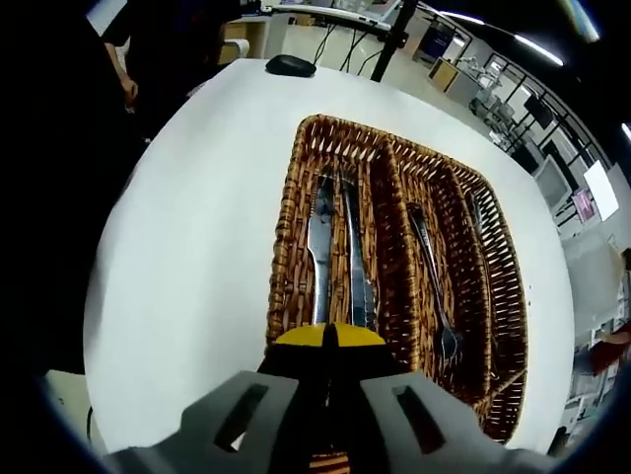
What's the distance to point (467, 195) from the camera position? No need to be exact. Answer: Approx. 23 centimetres.
What's the distance to point (246, 158) from the camera position? No need to be exact. Answer: Approx. 20 centimetres.
What's the distance to point (424, 73) from the camera position? No need to be exact. Answer: Approx. 377 centimetres.
